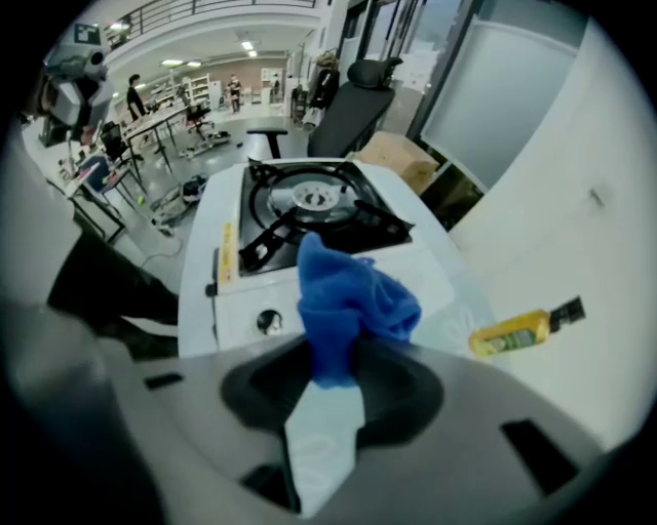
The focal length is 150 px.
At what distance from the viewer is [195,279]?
0.644 ft

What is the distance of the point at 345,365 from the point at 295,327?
0.164ft

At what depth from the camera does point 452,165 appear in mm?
1112

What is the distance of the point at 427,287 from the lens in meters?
0.161

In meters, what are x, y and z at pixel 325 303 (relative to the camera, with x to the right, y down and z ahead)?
(-0.004, 0.030, 0.100)

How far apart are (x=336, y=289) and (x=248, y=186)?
0.687 feet

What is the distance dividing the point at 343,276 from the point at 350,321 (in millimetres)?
31

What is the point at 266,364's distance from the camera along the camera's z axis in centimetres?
5.8

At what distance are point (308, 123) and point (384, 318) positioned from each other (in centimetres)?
391.9

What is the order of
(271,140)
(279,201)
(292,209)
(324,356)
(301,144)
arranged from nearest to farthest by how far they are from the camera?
1. (324,356)
2. (292,209)
3. (279,201)
4. (271,140)
5. (301,144)

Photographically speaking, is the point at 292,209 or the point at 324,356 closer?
the point at 324,356

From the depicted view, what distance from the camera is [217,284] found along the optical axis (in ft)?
0.421

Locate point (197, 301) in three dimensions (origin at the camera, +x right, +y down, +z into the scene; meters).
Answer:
(-0.201, 0.065, 0.180)

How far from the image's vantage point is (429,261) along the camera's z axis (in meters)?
0.182

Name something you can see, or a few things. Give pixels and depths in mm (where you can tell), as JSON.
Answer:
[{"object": "stove", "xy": [309, 220], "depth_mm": 176}, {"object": "yellow bottle", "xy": [519, 330]}, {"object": "blue cloth", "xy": [348, 308], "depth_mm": 100}]

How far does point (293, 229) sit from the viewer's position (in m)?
0.170

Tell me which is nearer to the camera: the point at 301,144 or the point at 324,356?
the point at 324,356

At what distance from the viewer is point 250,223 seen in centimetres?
16.8
